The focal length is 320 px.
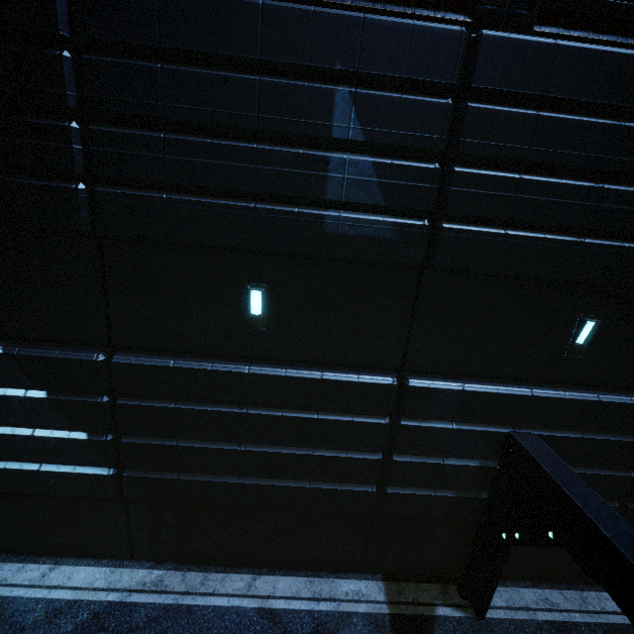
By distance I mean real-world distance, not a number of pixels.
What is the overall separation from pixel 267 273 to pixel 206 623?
799cm

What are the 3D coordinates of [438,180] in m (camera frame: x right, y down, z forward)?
(2.09, -2.34, 5.46)

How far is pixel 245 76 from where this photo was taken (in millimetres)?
4902

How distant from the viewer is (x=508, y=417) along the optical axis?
22.5ft

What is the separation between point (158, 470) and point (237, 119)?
291 inches

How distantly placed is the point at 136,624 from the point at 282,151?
1031 centimetres

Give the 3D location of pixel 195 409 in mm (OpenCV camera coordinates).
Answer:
(-2545, 1943, 6648)

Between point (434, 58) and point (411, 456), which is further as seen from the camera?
point (411, 456)

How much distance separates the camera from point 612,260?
587 cm

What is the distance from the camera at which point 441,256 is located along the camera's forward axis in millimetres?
5785

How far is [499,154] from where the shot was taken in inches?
209

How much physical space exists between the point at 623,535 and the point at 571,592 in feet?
20.4

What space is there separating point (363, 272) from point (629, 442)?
23.7 ft

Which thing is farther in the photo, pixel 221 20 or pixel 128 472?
pixel 128 472

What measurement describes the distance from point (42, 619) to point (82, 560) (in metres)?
1.26

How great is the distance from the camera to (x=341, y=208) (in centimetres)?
571

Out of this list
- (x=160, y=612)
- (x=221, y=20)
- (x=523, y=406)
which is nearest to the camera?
(x=221, y=20)

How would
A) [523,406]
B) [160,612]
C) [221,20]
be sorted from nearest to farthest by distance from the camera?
[221,20] < [523,406] < [160,612]

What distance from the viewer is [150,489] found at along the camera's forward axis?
7.26 meters

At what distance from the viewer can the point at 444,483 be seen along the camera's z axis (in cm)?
738

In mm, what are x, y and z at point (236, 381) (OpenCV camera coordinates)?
(-1649, 1325, 6473)

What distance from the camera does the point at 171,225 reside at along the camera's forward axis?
554 centimetres
